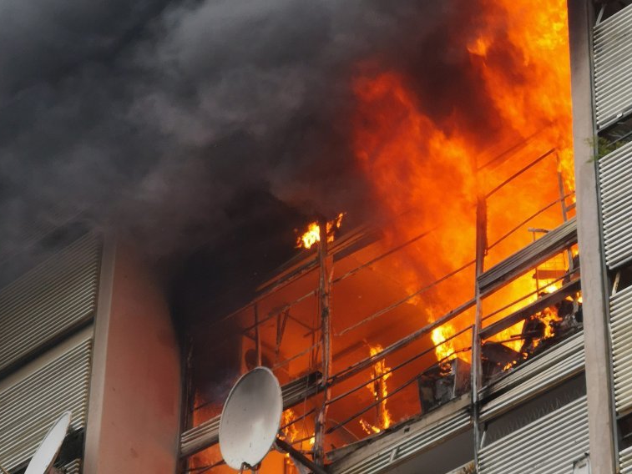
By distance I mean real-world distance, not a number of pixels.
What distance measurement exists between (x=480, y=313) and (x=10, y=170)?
6.99 meters

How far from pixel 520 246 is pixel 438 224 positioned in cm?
157

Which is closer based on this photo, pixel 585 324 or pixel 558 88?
pixel 585 324

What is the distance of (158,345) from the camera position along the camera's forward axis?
16.9 m

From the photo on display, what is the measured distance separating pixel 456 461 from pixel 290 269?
4141 millimetres

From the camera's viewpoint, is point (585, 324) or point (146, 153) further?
point (146, 153)

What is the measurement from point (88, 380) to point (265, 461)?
249cm

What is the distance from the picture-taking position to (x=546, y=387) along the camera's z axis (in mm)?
12678

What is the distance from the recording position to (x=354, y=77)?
16998mm

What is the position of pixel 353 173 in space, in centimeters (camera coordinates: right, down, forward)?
(48, -81, 1717)

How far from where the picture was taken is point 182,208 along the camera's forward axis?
17.4 meters

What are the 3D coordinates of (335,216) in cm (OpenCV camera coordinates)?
(24, -26, 1701)

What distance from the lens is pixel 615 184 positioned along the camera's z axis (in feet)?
42.4

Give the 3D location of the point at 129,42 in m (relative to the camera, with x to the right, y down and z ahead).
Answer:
(-2.37, -2.48, 17.29)

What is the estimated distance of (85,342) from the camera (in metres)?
16.4

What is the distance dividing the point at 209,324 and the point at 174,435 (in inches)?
62.8

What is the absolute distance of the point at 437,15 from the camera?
55.2 ft

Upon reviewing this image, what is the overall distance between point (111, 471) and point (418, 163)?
17.7 feet

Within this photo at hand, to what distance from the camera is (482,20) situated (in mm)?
16585

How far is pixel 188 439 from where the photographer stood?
53.4 ft
